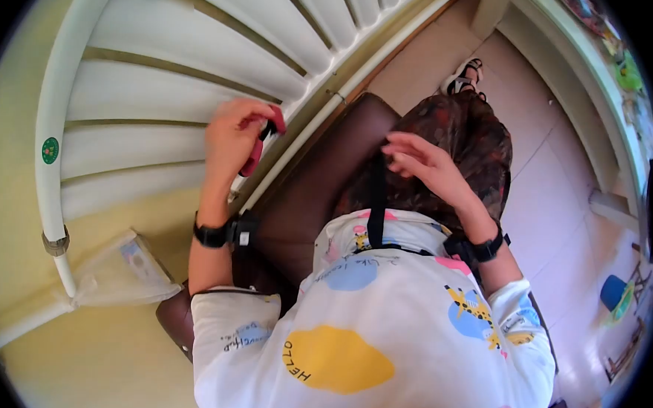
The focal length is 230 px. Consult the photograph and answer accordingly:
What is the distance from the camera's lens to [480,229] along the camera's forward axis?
270 mm

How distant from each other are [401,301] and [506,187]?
17.59 inches

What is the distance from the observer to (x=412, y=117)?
419 mm

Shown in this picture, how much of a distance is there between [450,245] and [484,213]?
0.077m

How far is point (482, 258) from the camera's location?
0.283 meters

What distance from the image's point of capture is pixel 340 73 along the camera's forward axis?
2.130 feet

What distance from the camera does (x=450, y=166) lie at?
276 millimetres

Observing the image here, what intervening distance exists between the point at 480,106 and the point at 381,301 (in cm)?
64.8

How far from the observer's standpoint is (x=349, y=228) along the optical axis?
42.1 centimetres

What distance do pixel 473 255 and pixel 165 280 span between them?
0.645 m

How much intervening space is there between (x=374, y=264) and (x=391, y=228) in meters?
0.128

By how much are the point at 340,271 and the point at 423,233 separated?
0.196 metres

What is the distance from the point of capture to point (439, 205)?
1.334 feet

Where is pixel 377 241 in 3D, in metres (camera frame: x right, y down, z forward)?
(0.086, 0.063, 0.376)

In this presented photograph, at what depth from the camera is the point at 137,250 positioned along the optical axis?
1.365ft

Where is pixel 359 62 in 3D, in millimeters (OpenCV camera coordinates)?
(111, -460, 638)

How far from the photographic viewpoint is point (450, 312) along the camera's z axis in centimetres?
20.5

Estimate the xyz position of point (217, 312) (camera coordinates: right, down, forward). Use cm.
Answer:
(-14.1, 14.1, 25.0)
